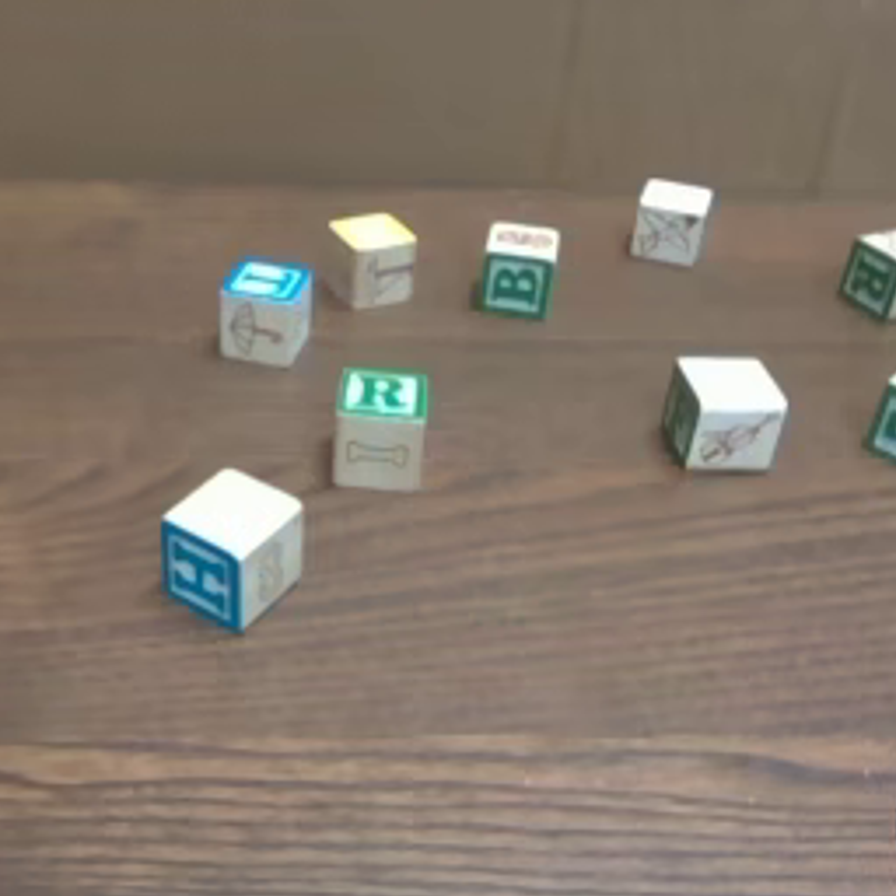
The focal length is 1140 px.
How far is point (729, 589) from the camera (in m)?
0.353
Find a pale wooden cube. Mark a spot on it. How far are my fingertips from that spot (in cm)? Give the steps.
Where the fingertips would meet: pixel (292, 765), depth ≈ 9.5 cm
Pale wooden cube: pixel (236, 523), depth ≈ 32.6 cm
Forward = object depth − fingertip depth = 32.6 − 9.5 = 23.1 cm
Right of the fingertips ≈ -1.9 cm
Down from the fingertips ≈ 1.2 cm
Total distance = √(forward² + right² + down²) = √(23.1² + (-1.9)² + 1.2²) = 23.2 cm
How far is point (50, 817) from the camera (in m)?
0.277
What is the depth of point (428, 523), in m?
0.377
